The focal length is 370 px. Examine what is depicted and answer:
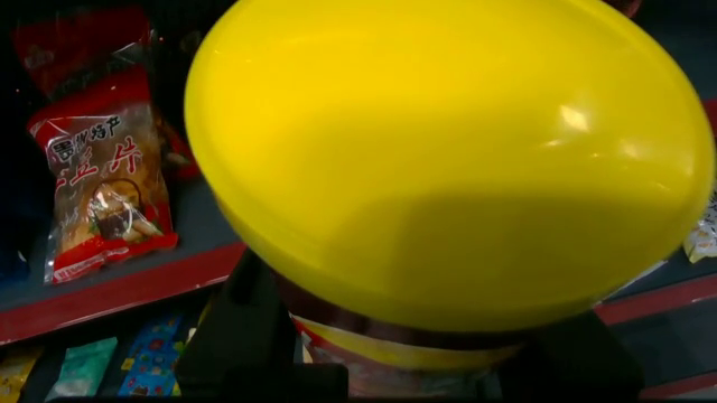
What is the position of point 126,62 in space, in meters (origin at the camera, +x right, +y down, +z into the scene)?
(-0.334, -0.207, 0.512)

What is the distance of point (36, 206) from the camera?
0.587 meters

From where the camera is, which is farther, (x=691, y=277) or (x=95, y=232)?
(x=691, y=277)

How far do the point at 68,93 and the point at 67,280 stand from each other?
10.74 inches

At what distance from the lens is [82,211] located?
17.28 inches

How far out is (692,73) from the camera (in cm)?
40.1

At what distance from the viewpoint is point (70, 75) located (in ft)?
1.717

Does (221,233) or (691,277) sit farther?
(691,277)

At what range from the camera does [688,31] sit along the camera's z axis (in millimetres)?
452

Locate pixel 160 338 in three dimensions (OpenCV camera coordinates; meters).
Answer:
(-0.462, 0.301, 0.837)

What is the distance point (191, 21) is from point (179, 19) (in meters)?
0.018

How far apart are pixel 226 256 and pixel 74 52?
396 mm

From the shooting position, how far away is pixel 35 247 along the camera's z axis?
539 millimetres

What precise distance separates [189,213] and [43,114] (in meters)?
0.243

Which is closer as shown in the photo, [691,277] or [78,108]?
[78,108]

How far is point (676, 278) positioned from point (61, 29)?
1.056 metres

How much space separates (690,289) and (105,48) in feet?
3.373

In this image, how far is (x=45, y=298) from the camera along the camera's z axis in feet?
1.444

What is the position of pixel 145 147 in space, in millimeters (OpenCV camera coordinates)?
(-281, -79, 471)

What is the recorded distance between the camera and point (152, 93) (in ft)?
1.702

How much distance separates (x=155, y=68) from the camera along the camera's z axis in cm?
53.9
